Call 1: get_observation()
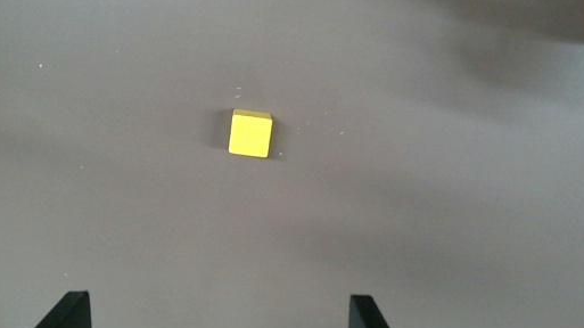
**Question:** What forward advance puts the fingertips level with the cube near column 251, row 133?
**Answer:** Approx. 0.389 metres.

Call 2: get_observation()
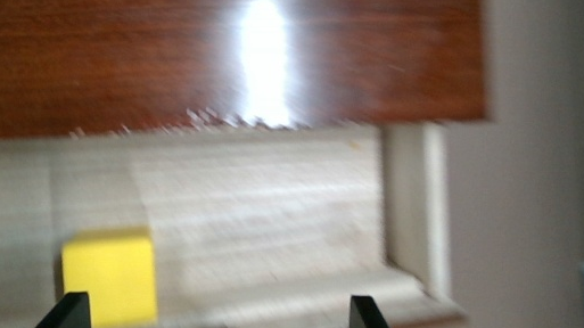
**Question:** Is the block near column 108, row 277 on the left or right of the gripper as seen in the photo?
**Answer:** It's left for the block near column 108, row 277.

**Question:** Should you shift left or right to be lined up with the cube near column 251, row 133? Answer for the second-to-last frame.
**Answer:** I'm going with right.

